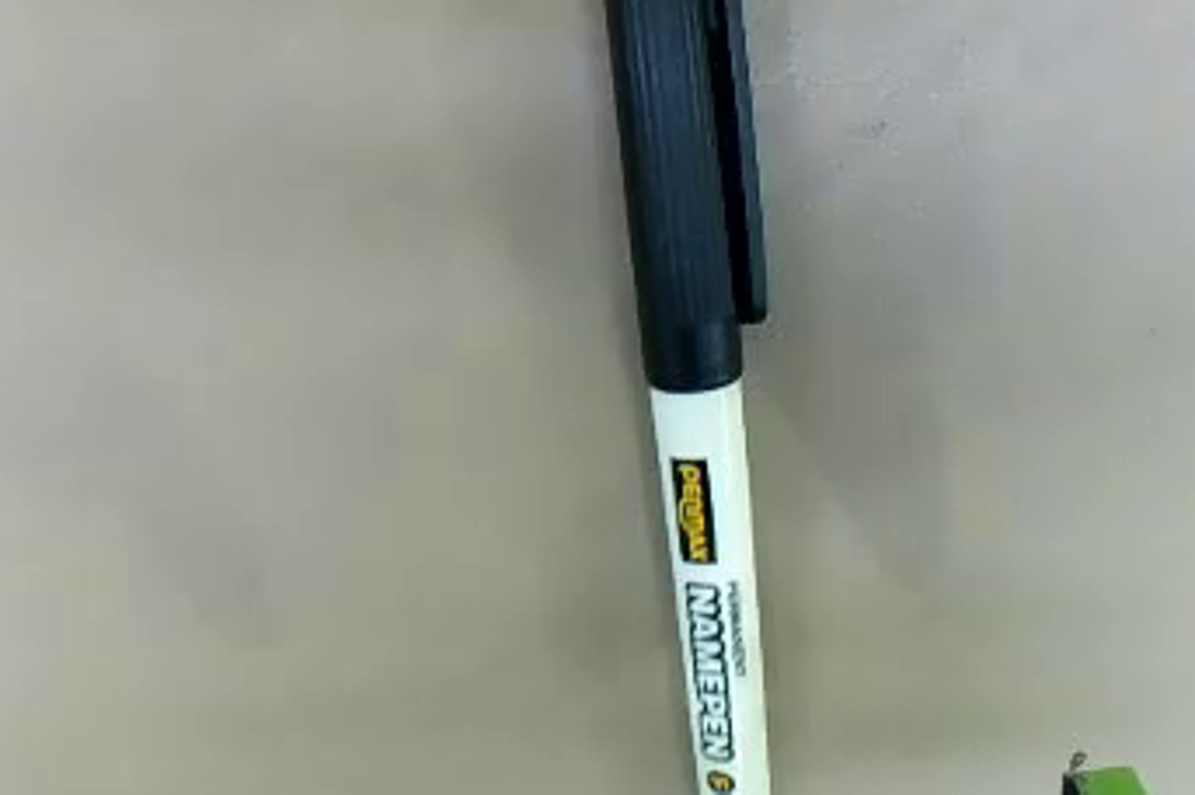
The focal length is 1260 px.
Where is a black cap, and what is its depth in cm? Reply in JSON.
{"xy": [670, 8], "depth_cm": 13.5}
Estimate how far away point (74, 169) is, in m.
0.15
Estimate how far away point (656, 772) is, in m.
0.18
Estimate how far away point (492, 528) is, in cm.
16.7
